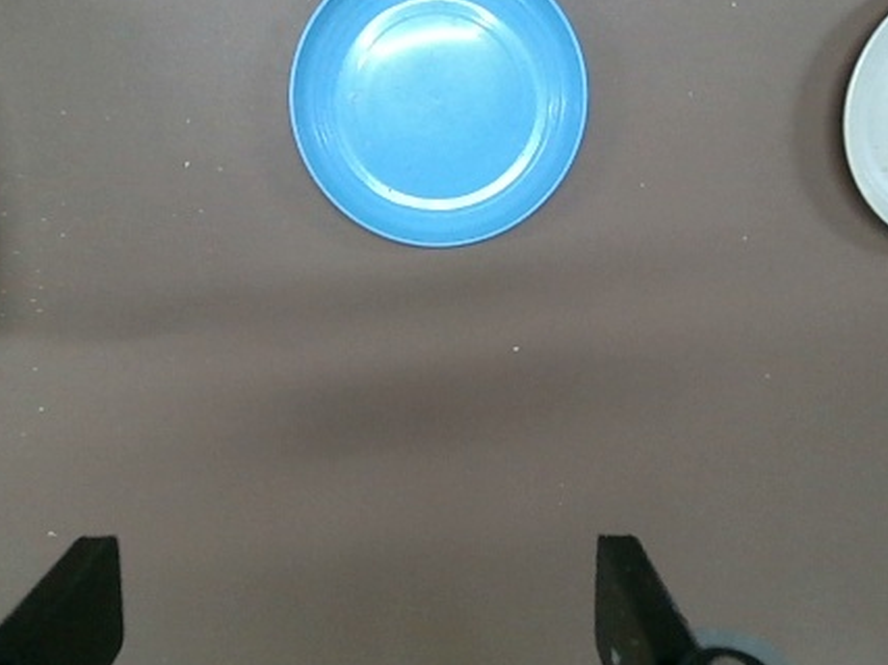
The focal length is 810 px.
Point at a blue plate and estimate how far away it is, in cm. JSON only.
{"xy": [439, 67], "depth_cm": 55.1}
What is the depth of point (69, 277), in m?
0.579
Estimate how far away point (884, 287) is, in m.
0.594
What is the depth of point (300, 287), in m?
0.584
